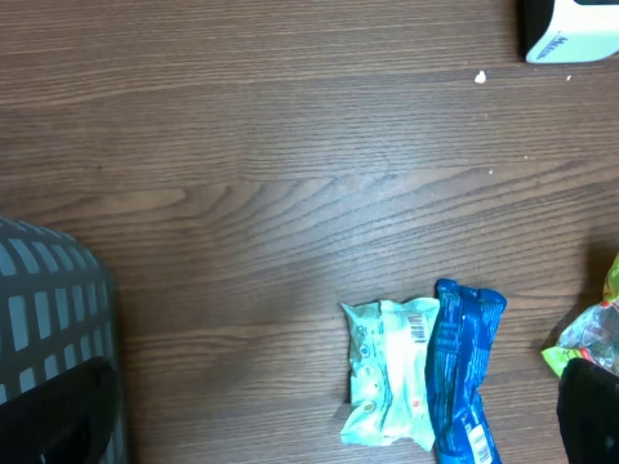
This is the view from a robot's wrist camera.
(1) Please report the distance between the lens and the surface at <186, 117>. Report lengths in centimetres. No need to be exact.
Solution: Along the camera's viewing axis, the surface at <186, 117> is 37 centimetres out.
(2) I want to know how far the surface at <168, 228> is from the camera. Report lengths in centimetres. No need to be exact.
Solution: Seen from the camera, the surface at <168, 228> lies at a depth of 37 centimetres.
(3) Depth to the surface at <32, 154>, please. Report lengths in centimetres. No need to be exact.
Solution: The surface at <32, 154> is at a depth of 37 centimetres.
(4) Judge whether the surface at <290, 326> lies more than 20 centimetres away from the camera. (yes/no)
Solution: Yes.
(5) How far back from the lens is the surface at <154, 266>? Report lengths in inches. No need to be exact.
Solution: The camera is separated from the surface at <154, 266> by 15 inches.
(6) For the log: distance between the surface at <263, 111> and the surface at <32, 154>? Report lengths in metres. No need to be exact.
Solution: The estimated distance from the surface at <32, 154> to the surface at <263, 111> is 0.20 metres.
